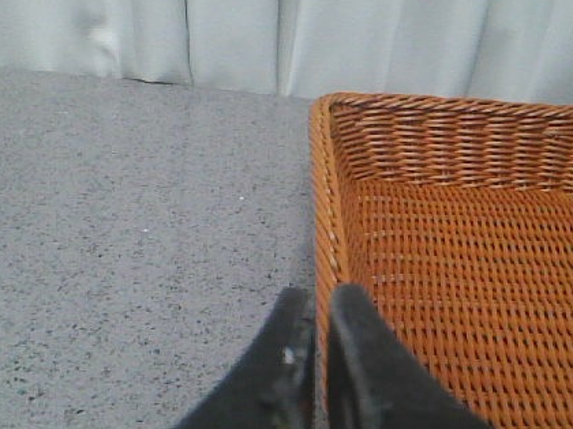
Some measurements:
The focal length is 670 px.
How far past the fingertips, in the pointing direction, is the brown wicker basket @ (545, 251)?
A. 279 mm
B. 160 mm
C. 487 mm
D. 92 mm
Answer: A. 279 mm
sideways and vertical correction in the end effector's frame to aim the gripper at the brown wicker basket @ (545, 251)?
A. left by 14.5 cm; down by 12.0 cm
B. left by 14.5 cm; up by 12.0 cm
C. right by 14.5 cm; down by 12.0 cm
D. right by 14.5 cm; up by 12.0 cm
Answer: C. right by 14.5 cm; down by 12.0 cm
